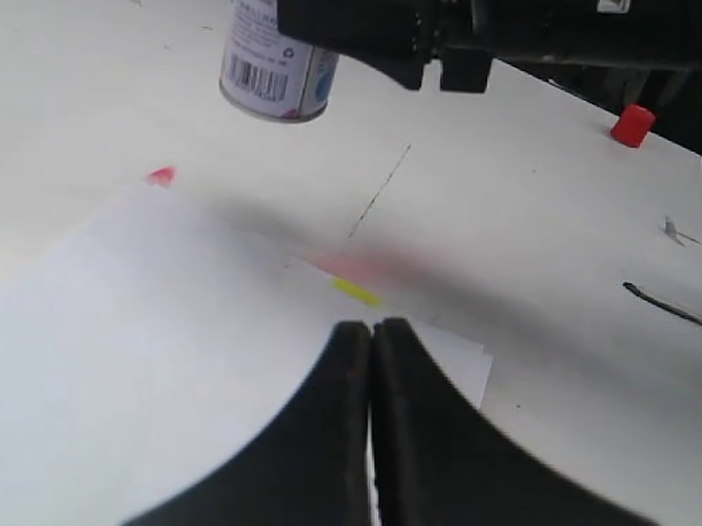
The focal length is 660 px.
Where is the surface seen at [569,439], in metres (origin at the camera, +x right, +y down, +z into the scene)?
(0.119, 0.095, 0.365)

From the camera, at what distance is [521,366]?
395 millimetres

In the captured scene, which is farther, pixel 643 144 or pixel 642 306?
pixel 643 144

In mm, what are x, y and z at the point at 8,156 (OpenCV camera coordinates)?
(-196, -61, 383)

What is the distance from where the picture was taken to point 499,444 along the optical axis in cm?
7.8

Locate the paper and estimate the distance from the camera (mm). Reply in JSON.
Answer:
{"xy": [114, 369], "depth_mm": 297}

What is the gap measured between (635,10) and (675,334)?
29.6 centimetres

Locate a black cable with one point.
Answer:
(675,310)

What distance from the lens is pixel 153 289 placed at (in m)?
0.337

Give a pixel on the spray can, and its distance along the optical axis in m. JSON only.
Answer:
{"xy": [275, 47], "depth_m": 0.271}

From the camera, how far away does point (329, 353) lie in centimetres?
10.3

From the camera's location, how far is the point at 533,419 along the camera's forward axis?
0.368 meters

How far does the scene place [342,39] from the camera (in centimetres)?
25.9

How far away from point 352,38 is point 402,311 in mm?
184

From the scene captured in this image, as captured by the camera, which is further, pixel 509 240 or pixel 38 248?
pixel 509 240

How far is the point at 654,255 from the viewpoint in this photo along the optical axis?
0.553 m

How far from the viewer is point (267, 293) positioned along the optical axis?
361 millimetres

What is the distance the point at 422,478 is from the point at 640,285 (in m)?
0.492

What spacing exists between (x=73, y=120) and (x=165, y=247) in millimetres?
132
